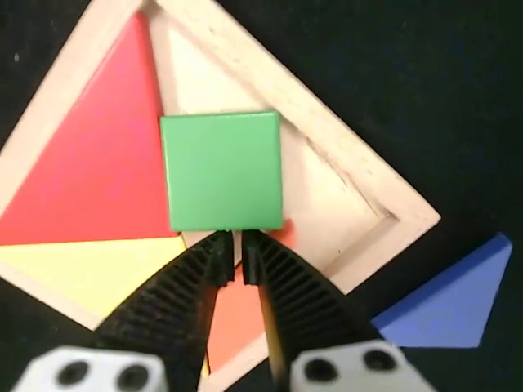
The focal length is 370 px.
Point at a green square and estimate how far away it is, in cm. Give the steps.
Pixel: (223, 171)
Endpoints: (220, 113), (224, 229)
Span in the image = √((224 − 220)² + (229 − 113)²) = 116 px
Real span ≈ 3.6 cm
Depth = focal length × real span ÷ span in the image = 370 × 3.6 ÷ 116 = 11.5 cm
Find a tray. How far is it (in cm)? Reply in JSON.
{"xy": [327, 131], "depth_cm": 11.2}
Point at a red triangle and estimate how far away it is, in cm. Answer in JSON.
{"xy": [91, 156], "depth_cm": 11.5}
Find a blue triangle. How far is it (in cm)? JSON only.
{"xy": [453, 302], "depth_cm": 13.4}
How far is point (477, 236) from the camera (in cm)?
13.3
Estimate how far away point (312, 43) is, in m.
0.107
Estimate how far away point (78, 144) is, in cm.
11.3
